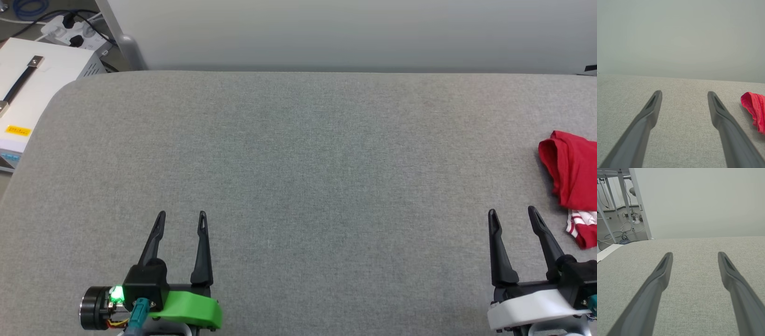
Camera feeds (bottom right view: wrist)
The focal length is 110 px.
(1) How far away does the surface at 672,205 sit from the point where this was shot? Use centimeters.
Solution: 62.5 cm
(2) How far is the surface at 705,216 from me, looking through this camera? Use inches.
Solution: 24.7 in
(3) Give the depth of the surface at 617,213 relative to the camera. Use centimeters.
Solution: 238.0 cm
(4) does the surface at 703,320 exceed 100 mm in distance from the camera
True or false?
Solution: True
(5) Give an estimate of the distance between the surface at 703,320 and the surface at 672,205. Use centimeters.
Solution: 57.9 cm
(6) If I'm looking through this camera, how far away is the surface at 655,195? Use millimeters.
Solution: 609 mm
